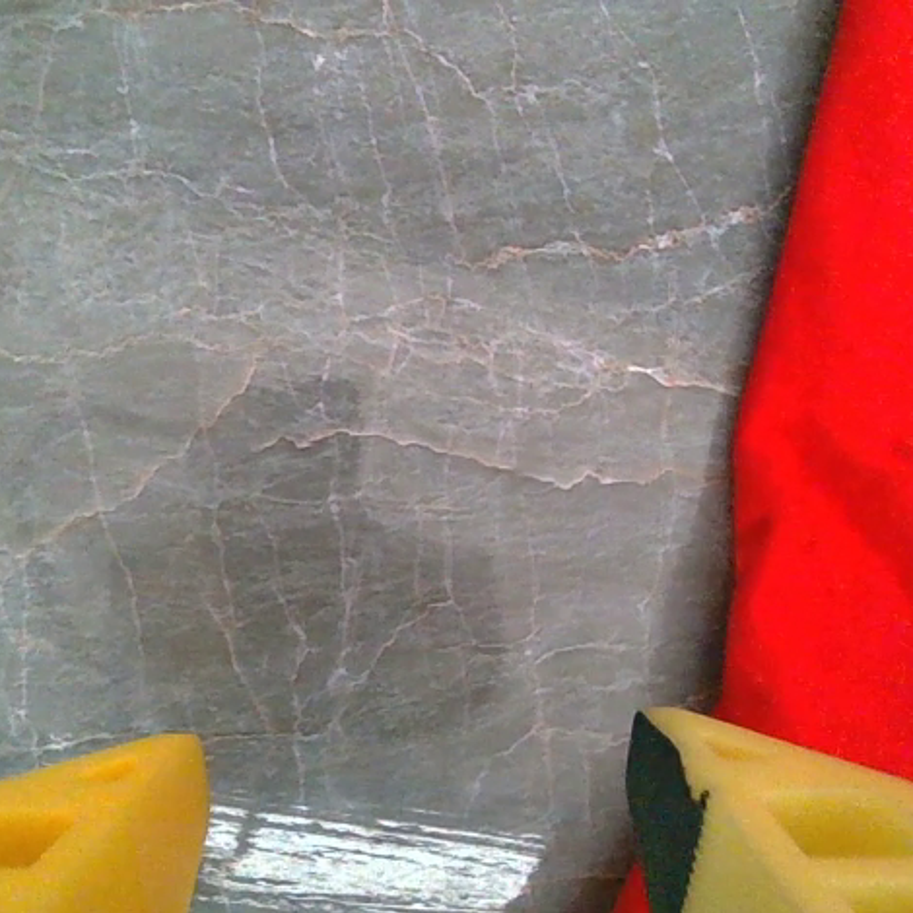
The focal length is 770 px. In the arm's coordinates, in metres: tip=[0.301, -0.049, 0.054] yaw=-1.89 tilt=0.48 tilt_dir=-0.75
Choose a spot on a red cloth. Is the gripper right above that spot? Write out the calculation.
Red cloth: pixel (884, 636)
Spot straight below the gripper: (365, 657)
Offset right in the picture ≈ 0.092 m
Offset up in the picture ≈ 0.002 m
Picture right, in the arm's axes = (cos(yaw), sin(yaw)) = (cos(-1.89), sin(-1.89)) = (-0.314, -0.949)
Picture up, in the arm's axes = (-sin(yaw), cos(yaw)) = (0.949, -0.314)
Move = offset right × picture right + offset up × picture up = 0.092 × (-0.314, -0.949) + 0.002 × (0.949, -0.314) = (-0.027, -0.088) m
Target = tip + move = (0.301, -0.049) + (-0.027, -0.088) = (0.274, -0.137) m
Distance to move = √((-0.027)² + (-0.088)²) = 0.092 m
Lined up (within 0.02 m)? 0.092 ≥ 0.02, so no
